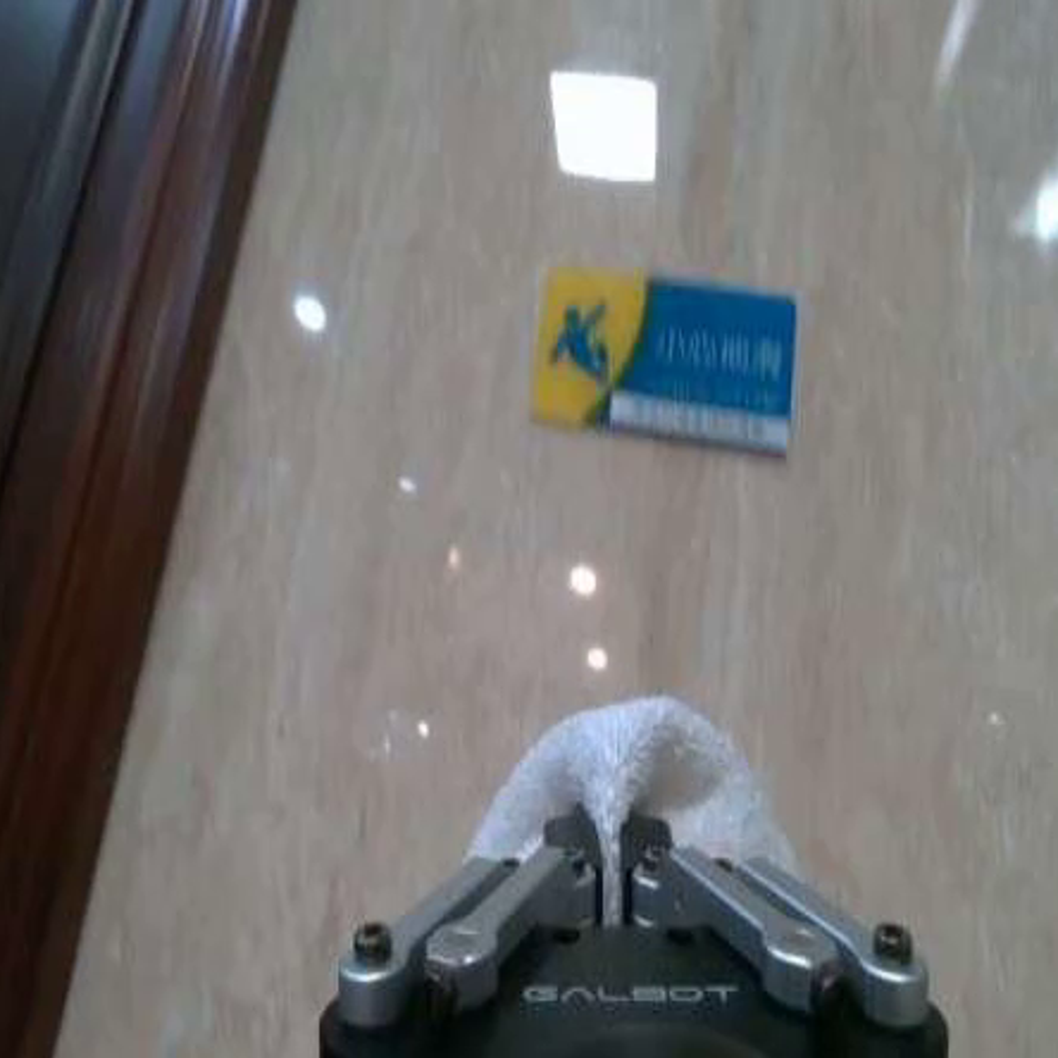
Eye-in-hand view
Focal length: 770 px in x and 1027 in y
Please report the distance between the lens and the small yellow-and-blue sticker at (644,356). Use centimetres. 34.7 centimetres.
